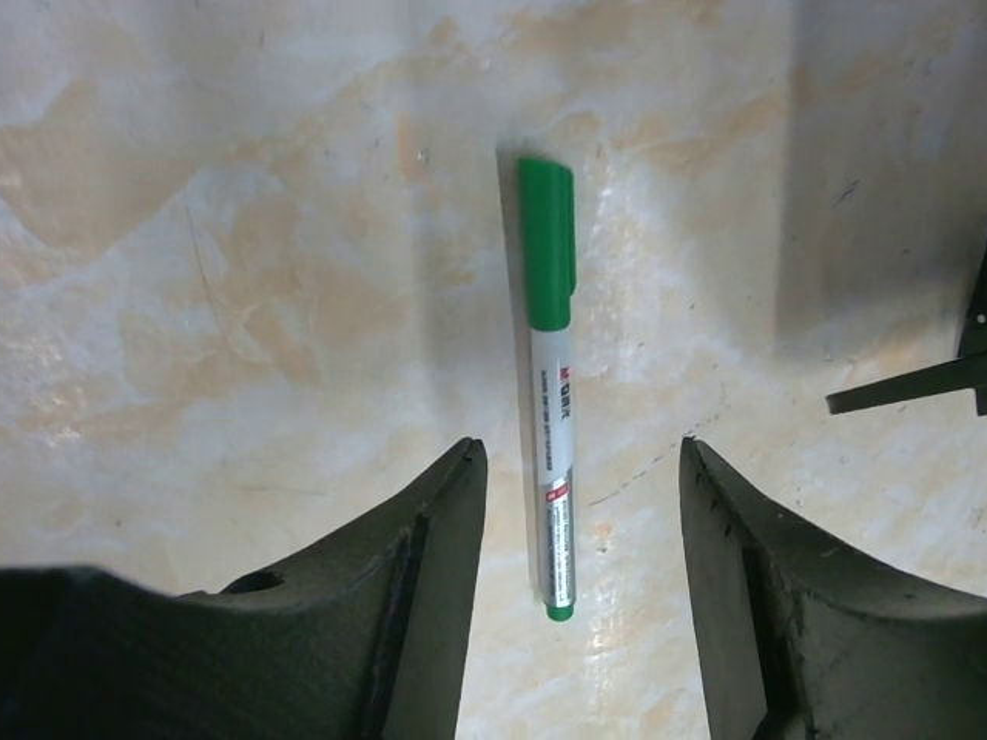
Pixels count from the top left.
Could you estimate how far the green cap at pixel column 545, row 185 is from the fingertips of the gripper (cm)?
6.4
